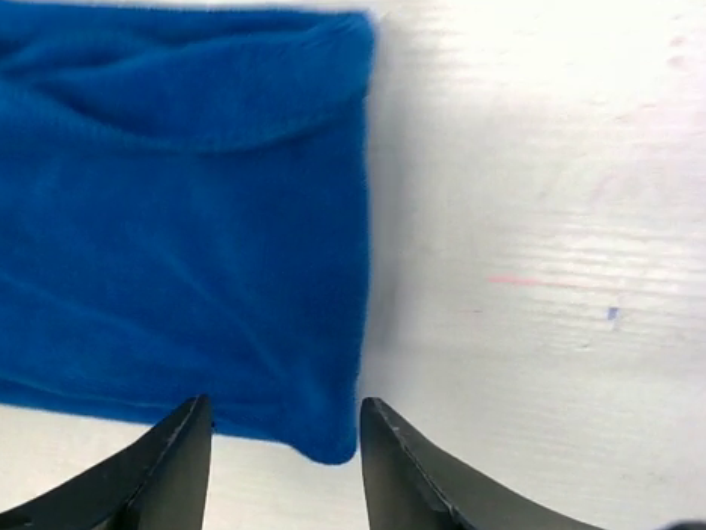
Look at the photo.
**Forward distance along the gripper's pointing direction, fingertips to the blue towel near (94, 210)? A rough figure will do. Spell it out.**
Eight centimetres.

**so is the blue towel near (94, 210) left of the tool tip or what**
Yes.

